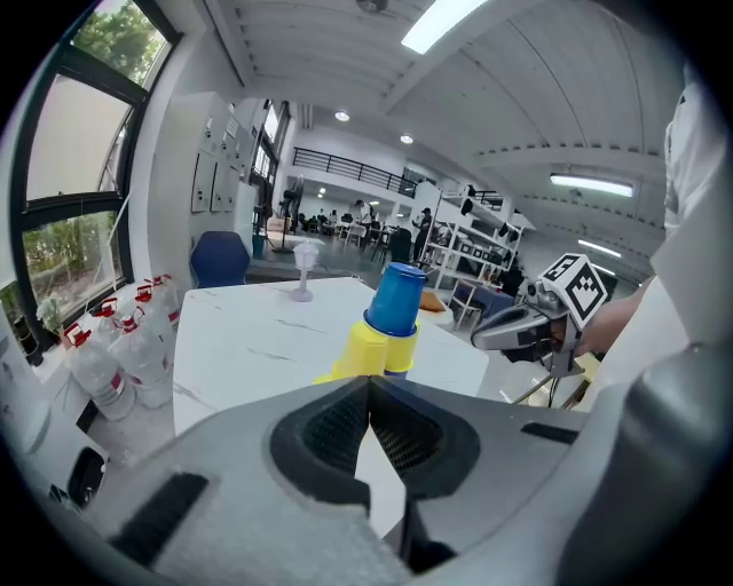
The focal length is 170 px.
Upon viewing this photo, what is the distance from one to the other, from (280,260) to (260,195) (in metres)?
1.52

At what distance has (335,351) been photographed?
37.3cm

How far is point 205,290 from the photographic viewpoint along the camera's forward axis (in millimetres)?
443

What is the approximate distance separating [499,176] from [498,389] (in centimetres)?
381.8

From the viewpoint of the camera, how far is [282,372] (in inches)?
11.19

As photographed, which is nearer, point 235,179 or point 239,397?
point 239,397

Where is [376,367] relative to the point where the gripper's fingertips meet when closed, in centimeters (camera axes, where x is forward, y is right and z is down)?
(8.6, 0.4, 3.8)

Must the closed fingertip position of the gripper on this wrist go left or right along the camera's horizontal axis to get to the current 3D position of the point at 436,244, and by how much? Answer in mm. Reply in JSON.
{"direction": "right", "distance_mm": 1171}

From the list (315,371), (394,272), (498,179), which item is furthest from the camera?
(498,179)

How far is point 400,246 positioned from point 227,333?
8.510ft

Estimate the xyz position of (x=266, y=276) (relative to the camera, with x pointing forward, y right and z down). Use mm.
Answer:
(2122, -1333, -205)

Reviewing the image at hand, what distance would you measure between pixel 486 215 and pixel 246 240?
3750 mm

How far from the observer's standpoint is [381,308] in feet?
0.67

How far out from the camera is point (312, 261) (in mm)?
515

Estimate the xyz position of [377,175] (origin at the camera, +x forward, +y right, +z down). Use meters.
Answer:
(4.686, 0.341, -3.541)

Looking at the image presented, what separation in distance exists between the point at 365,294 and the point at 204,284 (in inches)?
49.77

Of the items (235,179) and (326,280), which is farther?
(235,179)

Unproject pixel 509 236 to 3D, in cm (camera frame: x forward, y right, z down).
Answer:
(291.8, 298.1, -115.9)

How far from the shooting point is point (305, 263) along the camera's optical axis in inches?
19.83

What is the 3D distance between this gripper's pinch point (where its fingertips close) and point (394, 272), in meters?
0.12

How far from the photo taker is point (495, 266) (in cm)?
293.1

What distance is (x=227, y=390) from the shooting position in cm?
21.1

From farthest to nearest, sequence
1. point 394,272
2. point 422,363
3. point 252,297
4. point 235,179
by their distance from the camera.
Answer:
point 235,179 → point 252,297 → point 422,363 → point 394,272

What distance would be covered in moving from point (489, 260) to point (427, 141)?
248.6 cm

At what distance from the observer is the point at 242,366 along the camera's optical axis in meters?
0.26

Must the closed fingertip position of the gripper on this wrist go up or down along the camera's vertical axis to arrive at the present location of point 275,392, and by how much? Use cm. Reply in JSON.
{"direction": "down", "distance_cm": 11.3}

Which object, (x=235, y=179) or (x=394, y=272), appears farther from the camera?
(x=235, y=179)
